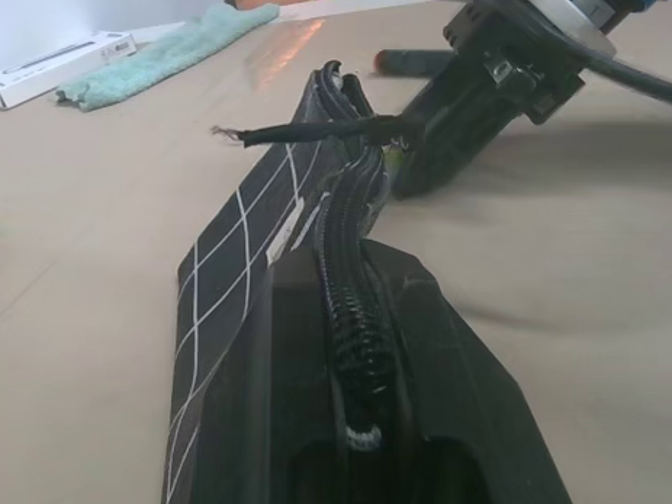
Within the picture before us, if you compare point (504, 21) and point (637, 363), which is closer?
point (637, 363)

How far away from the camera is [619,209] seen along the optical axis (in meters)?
0.26

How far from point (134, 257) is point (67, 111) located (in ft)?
1.13

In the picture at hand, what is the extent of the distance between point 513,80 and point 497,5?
0.03m

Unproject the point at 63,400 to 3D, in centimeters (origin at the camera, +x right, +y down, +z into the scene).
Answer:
(-11.5, 6.3, 23.2)

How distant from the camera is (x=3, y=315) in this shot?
11.46 inches

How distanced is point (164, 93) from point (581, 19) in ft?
1.35

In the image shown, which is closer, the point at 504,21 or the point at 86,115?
the point at 504,21

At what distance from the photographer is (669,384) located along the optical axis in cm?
18.9

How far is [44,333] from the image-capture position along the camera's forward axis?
271 millimetres

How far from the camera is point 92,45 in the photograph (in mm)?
697

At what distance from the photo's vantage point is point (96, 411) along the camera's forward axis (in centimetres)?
22.3

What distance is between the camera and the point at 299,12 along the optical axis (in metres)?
0.70

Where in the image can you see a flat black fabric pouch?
[219,279]

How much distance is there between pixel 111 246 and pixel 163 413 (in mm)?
146

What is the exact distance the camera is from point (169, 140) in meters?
0.44

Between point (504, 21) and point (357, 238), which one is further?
point (504, 21)

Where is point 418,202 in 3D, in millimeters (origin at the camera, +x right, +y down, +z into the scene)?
(42, -25, 297)
